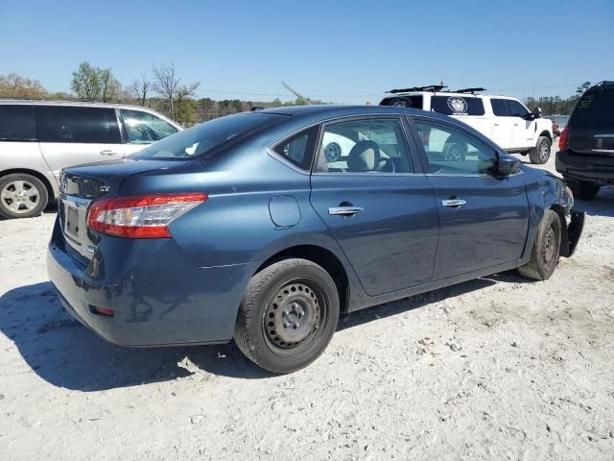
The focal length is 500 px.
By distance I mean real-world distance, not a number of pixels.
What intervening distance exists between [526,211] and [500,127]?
36.7 ft

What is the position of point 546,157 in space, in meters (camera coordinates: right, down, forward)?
(8.14, -2.46, 16.95)

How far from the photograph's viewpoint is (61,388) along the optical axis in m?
2.93

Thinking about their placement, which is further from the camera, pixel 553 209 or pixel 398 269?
pixel 553 209

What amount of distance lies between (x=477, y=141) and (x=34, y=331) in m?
3.79

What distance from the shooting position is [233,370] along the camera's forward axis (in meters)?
3.15

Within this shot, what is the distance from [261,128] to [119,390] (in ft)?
5.83

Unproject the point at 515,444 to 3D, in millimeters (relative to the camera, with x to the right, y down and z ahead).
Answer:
(1021, 1044, 2438)

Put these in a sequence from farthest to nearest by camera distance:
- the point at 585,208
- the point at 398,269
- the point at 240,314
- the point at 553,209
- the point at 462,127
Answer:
the point at 585,208, the point at 553,209, the point at 462,127, the point at 398,269, the point at 240,314

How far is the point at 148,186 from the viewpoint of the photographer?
2592 mm

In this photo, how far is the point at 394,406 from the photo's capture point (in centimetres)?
274

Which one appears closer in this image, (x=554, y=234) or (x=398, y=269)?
(x=398, y=269)

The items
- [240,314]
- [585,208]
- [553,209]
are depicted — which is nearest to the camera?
[240,314]

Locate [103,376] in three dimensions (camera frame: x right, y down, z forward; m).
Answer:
(-1.26, 0.90, 3.07)

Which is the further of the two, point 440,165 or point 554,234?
point 554,234

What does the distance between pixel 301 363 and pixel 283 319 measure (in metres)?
0.32

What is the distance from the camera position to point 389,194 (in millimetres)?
3387

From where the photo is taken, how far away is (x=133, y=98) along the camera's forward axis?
33250 mm

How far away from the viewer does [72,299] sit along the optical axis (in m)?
2.84

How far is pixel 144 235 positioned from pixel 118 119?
6.36 meters

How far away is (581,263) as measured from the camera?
214 inches

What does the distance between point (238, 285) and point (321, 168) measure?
3.07 feet

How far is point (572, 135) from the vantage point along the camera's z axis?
8602 millimetres
